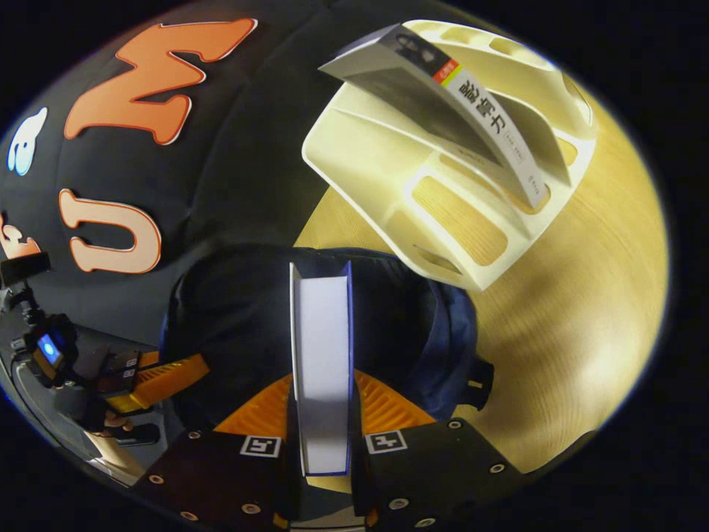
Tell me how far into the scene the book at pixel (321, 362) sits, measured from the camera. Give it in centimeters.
Estimated at 11.8 centimeters.
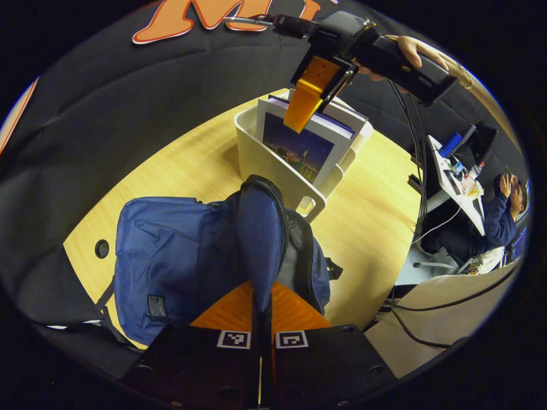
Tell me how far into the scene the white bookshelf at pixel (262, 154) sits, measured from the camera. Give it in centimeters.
Estimated at 29.3 centimeters.
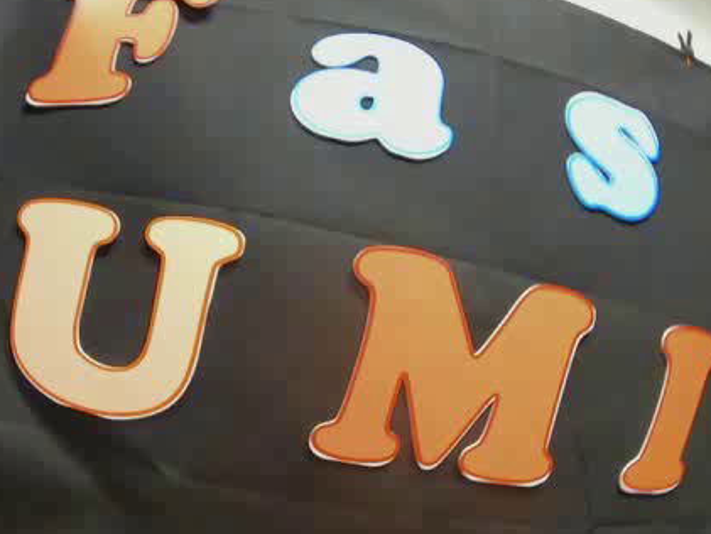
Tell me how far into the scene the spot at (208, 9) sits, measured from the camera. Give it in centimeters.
Estimated at 76.6 centimeters.
